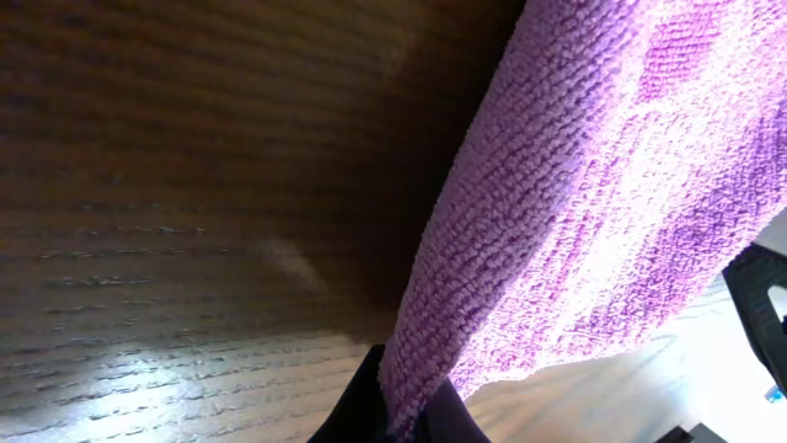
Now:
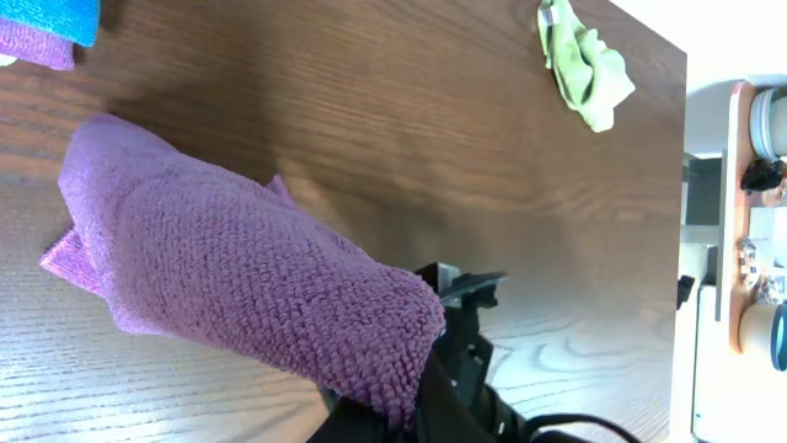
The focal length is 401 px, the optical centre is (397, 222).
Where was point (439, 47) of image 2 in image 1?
out of view
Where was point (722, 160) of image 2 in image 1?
out of view
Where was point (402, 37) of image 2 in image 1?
out of view
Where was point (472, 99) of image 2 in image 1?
out of view
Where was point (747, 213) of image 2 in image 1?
out of view
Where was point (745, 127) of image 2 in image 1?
out of view
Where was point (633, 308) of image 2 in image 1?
out of view
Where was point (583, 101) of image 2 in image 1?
out of view
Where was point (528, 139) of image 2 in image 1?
out of view
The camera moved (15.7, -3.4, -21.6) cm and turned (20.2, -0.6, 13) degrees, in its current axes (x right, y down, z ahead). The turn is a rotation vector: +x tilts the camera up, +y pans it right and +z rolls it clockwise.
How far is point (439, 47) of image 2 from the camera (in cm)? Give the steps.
In image 1: out of view, so can't triangulate
Depth by eye ≈ 43.3 cm
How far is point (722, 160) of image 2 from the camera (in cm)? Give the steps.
In image 1: out of view, so can't triangulate
Depth by eye ≈ 101.4 cm
